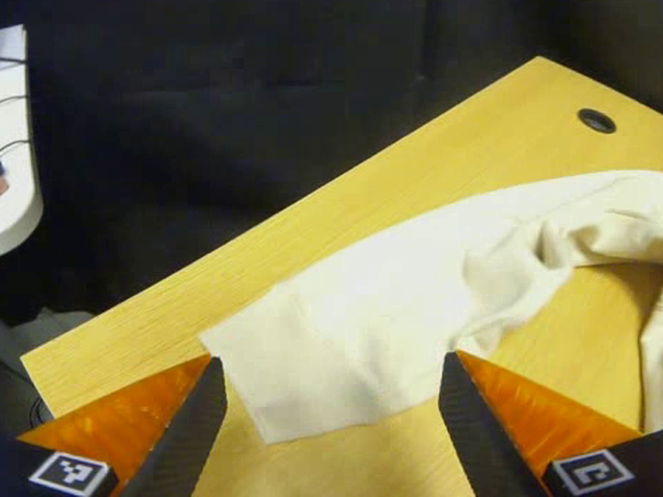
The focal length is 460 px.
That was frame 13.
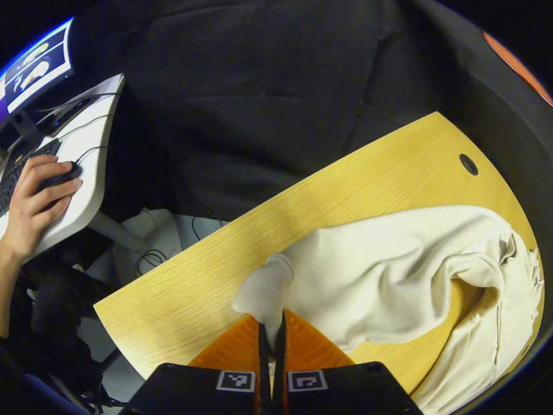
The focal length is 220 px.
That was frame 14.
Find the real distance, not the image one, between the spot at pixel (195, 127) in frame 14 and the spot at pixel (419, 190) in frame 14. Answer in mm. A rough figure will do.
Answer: About 660 millimeters.
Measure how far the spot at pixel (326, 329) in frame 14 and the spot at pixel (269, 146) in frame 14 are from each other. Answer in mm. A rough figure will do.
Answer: About 688 millimeters.
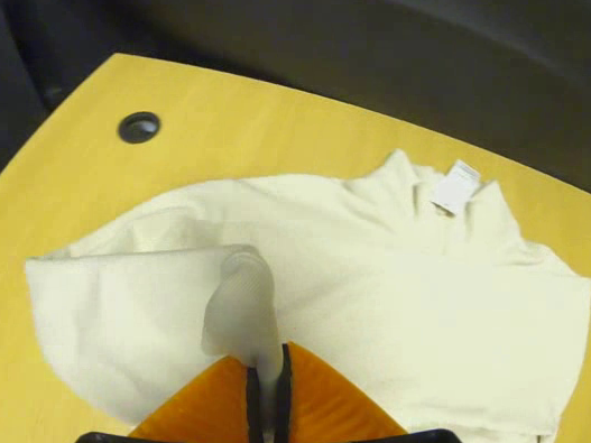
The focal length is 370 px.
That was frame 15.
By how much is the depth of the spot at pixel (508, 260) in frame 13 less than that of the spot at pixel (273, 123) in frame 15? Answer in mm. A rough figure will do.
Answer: 156 millimeters.
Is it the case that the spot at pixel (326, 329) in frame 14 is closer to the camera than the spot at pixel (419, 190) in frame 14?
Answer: Yes.
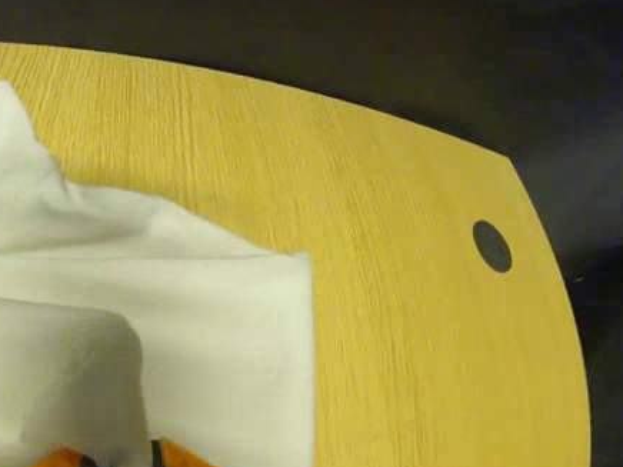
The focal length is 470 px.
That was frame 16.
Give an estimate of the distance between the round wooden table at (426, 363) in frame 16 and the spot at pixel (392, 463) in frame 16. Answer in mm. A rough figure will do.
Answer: About 83 millimeters.
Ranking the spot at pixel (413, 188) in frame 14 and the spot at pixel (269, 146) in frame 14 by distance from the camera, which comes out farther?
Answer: The spot at pixel (269, 146) in frame 14.
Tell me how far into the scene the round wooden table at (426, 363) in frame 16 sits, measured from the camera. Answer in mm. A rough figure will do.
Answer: About 304 millimeters.
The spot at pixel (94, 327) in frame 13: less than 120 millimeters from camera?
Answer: No.
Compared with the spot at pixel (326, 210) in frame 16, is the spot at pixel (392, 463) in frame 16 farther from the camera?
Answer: No.
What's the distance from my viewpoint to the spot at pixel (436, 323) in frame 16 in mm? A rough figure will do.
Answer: About 330 millimeters.
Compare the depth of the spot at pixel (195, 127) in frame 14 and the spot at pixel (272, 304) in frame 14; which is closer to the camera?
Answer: The spot at pixel (272, 304) in frame 14.
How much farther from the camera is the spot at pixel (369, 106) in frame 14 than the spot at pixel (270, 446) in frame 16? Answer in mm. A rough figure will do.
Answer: 349 millimeters.
